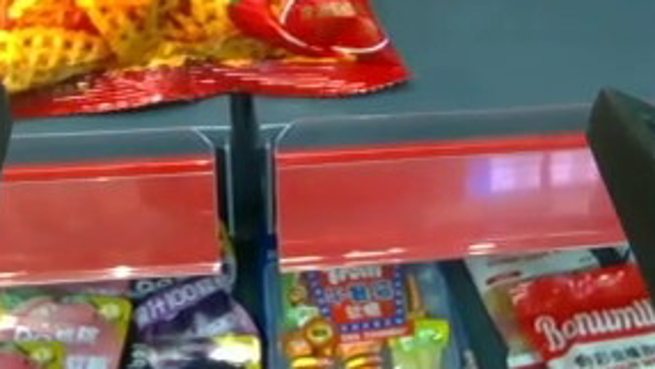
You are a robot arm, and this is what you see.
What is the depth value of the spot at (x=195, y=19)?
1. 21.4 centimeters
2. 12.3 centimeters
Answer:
1. 21.4 centimeters
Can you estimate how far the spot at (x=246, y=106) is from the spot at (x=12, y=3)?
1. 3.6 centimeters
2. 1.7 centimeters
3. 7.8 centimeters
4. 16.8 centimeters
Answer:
3. 7.8 centimeters
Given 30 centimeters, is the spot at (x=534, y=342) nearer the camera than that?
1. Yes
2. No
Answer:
2. No
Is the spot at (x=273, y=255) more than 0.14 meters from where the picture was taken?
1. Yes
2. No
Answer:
1. Yes
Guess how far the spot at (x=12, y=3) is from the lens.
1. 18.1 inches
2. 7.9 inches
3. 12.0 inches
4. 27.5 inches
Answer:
2. 7.9 inches
